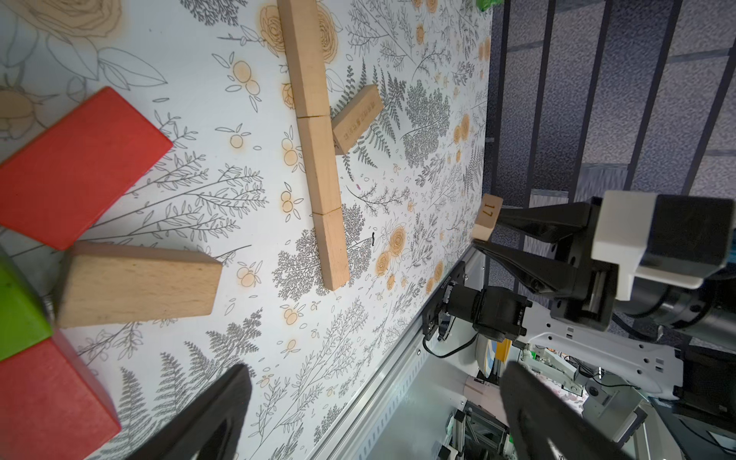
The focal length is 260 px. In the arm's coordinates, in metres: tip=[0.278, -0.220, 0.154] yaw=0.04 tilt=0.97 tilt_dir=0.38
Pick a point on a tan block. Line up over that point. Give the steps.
Tan block: at (361, 110)
Going straight down, the gripper lands at: (209, 285)
Error right in the picture ≈ 0.137 m
Error up in the picture ≈ 0.125 m
Picture right, in the arm's axes = (cos(yaw), sin(yaw)) = (cos(0.04), sin(0.04)) = (0.999, 0.040)
Picture up, in the arm's axes = (-sin(yaw), cos(yaw)) = (-0.040, 0.999)
Move = error right × picture right + error up × picture up = 0.137 × (0.999, 0.040) + 0.125 × (-0.040, 0.999) = (0.132, 0.130) m
New position = tip + move = (0.278, -0.220) + (0.132, 0.130) = (0.410, -0.090) m
Length of the move = √(0.132² + 0.130²) = 0.185 m
Lined up to begin with (within 0.02 m)? 0.185 ≥ 0.02, so no
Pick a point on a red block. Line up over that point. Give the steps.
Red block: at (65, 178)
Going straight down, the gripper lands at: (209, 285)
Error right in the picture ≈ -0.056 m
Error up in the picture ≈ 0.067 m
Picture right, in the arm's axes = (cos(yaw), sin(yaw)) = (cos(0.04), sin(0.04)) = (0.999, 0.040)
Picture up, in the arm's axes = (-sin(yaw), cos(yaw)) = (-0.040, 0.999)
Move = error right × picture right + error up × picture up = -0.056 × (0.999, 0.040) + 0.067 × (-0.040, 0.999) = (-0.059, 0.065) m
New position = tip + move = (0.278, -0.220) + (-0.059, 0.065) = (0.219, -0.155) m
Length of the move = √((-0.059)² + 0.065²) = 0.088 m
Lined up to begin with (within 0.02 m)? 0.088 ≥ 0.02, so no
